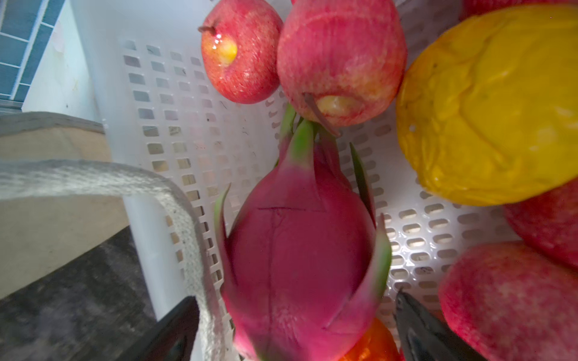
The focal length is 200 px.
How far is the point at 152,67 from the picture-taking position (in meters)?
0.132

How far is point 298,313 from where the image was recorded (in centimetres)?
8.4

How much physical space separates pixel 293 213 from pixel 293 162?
0.085ft

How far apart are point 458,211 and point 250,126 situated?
16.4 centimetres

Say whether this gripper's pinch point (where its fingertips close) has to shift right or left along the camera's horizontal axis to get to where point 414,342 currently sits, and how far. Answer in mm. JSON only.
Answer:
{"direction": "right", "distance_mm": 47}

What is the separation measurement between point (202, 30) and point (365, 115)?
0.114 metres

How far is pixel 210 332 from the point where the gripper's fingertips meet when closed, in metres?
0.057

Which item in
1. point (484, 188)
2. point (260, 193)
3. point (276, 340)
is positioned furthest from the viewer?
point (260, 193)

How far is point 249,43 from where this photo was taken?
125 millimetres

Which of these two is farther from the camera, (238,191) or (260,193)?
(238,191)

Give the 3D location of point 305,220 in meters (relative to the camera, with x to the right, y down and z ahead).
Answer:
(0.005, 0.014, 0.090)

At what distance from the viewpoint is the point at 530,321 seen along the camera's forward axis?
2.99 inches

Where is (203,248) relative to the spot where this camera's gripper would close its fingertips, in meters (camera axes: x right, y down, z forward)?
(-0.051, -0.018, 0.022)

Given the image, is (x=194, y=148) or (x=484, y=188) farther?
(x=194, y=148)

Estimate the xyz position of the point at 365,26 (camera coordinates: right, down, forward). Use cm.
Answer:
(2.6, -5.6, 7.4)

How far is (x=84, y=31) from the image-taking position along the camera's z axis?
0.116m

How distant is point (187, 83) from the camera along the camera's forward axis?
147mm

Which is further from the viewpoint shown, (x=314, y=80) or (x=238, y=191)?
(x=238, y=191)

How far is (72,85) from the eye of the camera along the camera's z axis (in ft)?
1.247

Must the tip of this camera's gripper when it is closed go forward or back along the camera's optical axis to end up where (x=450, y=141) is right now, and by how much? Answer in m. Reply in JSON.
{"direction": "back", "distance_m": 0.031}

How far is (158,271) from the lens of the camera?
0.377 ft

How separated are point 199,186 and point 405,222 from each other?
144mm

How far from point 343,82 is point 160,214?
0.118m

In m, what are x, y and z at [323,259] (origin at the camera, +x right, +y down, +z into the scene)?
(0.013, 0.028, 0.085)

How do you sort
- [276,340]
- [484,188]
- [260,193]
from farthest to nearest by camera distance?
[260,193]
[276,340]
[484,188]

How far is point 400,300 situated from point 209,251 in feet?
0.340

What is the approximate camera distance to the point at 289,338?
3.36 inches
